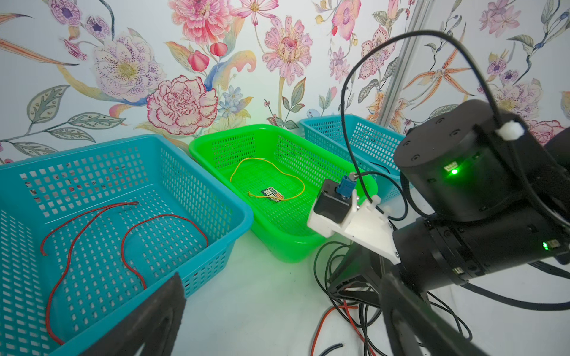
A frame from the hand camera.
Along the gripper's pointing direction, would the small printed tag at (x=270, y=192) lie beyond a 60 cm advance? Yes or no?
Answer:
No
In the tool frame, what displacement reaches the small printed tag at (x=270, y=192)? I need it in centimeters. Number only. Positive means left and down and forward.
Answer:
2.9, 16.6, 34.7
